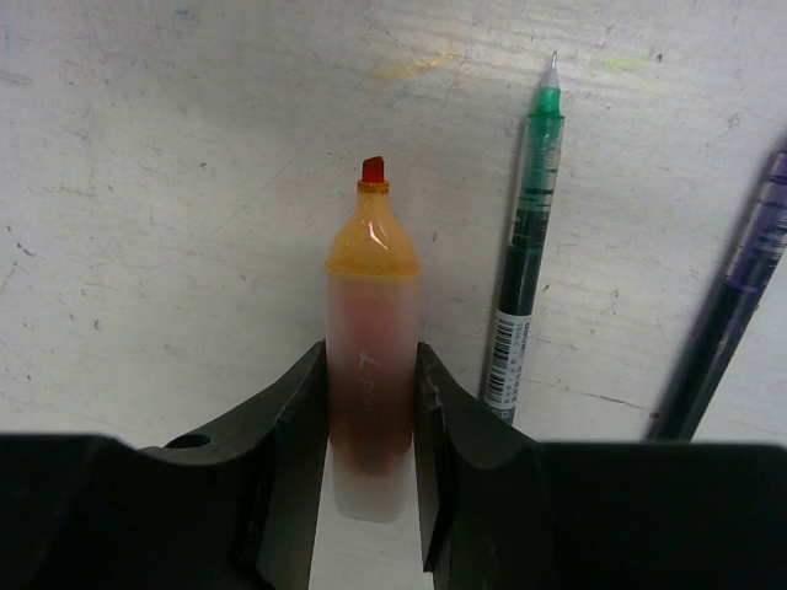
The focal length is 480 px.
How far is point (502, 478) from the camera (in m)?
0.043
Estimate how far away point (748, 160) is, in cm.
11.8
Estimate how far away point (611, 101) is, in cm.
11.8
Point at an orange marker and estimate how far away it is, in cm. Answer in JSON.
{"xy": [370, 283], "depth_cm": 11.8}
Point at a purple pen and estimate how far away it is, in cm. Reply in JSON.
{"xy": [739, 283], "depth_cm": 12.1}
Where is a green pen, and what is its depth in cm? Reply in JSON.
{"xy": [526, 246], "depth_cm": 12.5}
